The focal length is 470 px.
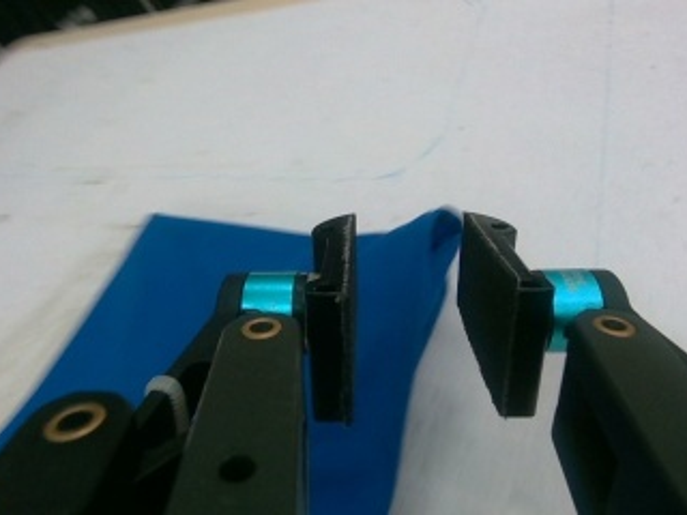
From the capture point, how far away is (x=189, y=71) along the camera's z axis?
0.37 metres

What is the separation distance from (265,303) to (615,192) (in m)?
0.15

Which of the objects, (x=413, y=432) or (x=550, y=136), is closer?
(x=413, y=432)

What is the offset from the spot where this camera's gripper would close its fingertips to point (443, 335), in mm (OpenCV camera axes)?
(22, 21, 50)

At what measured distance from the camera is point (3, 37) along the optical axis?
168.9cm

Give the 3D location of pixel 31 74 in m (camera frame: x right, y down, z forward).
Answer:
(-0.336, -0.198, 0.513)

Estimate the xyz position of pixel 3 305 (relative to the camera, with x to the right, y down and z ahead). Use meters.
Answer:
(-0.186, 0.026, 0.262)

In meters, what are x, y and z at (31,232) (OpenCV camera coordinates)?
(-0.197, -0.016, 0.301)

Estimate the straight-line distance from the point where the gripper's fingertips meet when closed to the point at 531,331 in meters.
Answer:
0.04

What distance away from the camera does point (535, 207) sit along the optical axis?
18.2 centimetres

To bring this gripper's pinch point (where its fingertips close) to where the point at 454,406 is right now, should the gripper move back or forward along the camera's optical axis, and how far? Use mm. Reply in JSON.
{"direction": "forward", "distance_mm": 34}

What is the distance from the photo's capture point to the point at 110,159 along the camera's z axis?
0.33m

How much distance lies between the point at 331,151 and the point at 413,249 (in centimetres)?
9.7

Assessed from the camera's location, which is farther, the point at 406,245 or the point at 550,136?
the point at 550,136

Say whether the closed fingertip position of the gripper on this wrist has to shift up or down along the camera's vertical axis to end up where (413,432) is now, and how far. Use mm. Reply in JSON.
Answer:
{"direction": "down", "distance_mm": 49}

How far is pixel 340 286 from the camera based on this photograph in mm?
83

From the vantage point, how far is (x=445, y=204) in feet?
0.65

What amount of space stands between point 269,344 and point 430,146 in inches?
6.94

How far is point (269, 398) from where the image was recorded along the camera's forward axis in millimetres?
59

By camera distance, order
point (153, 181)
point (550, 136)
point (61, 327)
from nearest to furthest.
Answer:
1. point (550, 136)
2. point (61, 327)
3. point (153, 181)

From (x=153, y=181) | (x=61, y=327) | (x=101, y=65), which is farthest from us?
(x=101, y=65)

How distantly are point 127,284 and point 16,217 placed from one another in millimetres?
153

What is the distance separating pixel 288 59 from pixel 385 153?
0.14 meters

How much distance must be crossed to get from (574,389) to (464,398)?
8.3 cm

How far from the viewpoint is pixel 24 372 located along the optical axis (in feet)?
0.73

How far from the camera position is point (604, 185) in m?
0.18

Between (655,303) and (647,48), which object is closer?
(655,303)
